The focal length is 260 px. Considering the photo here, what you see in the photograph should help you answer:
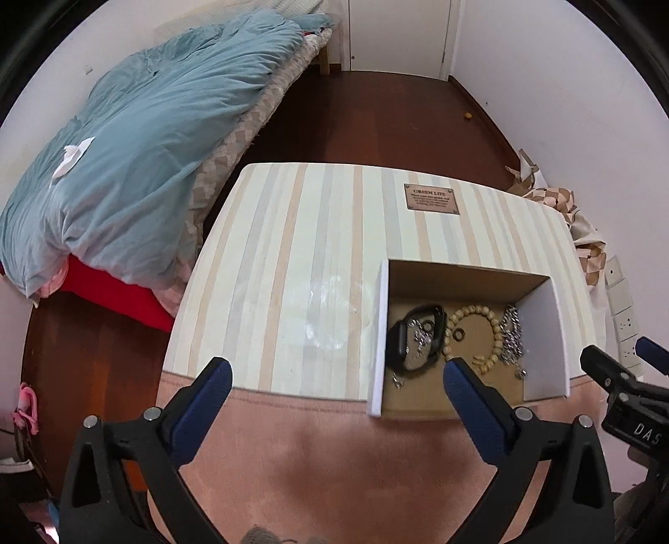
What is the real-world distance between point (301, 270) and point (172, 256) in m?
0.192

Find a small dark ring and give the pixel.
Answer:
(459, 334)

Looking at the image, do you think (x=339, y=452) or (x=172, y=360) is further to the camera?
(x=172, y=360)

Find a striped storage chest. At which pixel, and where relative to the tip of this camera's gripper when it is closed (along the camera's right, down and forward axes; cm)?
[293, 260], offset (-4.8, -6.2, 15.5)

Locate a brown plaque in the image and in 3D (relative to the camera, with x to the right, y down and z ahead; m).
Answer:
(432, 199), at (0.131, -0.115, 0.320)

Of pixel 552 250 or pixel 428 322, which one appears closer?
pixel 428 322

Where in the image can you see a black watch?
(408,341)

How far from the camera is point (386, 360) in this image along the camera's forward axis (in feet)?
0.743

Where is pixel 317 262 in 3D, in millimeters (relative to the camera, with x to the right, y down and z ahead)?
(-21, -24, 282)

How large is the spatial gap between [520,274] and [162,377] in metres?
0.384

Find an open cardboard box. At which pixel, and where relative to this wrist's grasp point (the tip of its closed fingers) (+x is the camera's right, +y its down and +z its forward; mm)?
(544, 327), offset (206, 8, 60)

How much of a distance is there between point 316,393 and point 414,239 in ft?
0.666

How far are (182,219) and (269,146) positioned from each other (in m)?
0.994

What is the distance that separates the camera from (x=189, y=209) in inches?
13.62

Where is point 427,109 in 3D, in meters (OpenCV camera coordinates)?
(0.580, -1.112, 1.283)

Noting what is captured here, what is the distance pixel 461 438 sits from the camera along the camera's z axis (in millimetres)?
194

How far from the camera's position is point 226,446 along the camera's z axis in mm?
197

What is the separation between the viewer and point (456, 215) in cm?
30.8

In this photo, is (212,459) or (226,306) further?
(226,306)

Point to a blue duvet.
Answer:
(134, 138)

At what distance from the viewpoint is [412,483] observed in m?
0.178

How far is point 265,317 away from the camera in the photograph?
256 millimetres

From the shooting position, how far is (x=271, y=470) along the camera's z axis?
0.616ft
